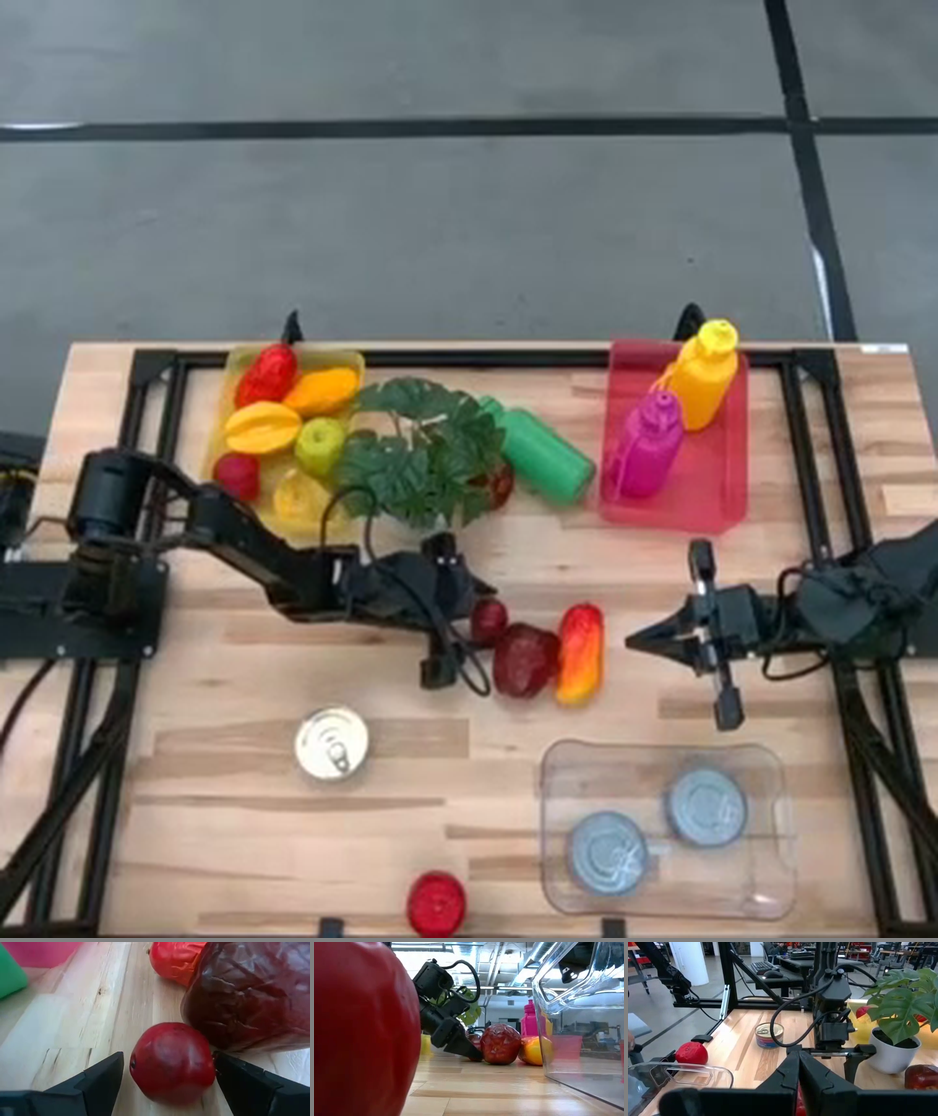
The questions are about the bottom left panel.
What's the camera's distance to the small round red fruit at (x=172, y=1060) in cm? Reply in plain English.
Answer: I'd say 7.5 cm.
